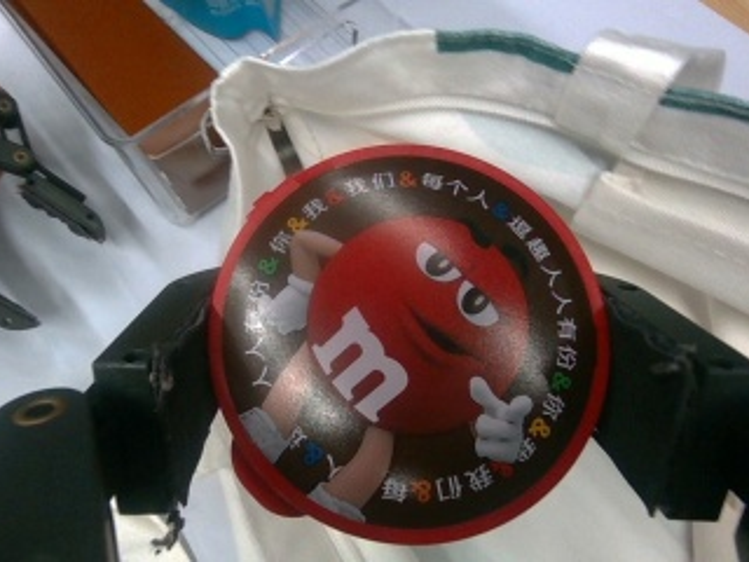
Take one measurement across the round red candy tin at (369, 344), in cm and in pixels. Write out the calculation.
Actual span ≈ 6.4 cm
Endpoints: (211, 344), (607, 344)
Span in pixels = 607 - 211 = 396 px
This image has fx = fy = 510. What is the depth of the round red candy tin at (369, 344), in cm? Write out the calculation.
Depth = focal length · actual span / span in pixels = 510 · 6.4 / 396 = 8.2 cm
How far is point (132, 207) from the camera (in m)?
0.269
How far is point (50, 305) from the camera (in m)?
0.252
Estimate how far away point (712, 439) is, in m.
0.067
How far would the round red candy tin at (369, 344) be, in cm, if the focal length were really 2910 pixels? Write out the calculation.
Depth = focal length · actual span / span in pixels = 2910 · 6.4 / 396 = 47.0 cm
